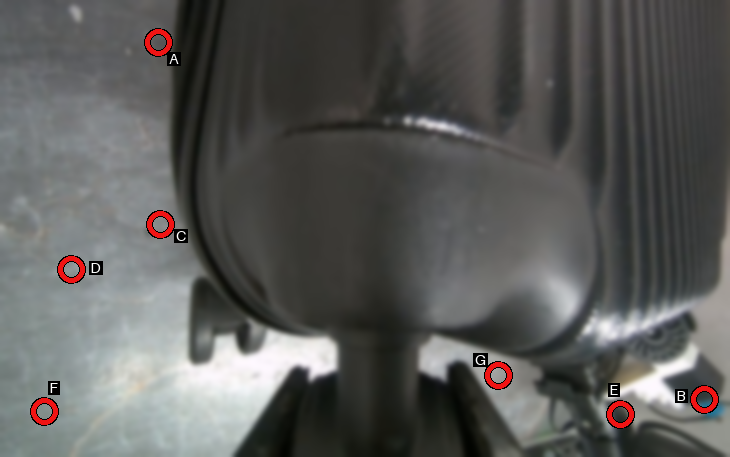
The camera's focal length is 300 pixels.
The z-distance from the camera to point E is 303 mm.
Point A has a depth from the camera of 242 mm.
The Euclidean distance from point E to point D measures 515 mm.
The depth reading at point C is 251 mm.
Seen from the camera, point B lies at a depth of 248 mm.
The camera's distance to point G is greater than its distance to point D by 215 mm.
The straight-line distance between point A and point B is 543 mm.
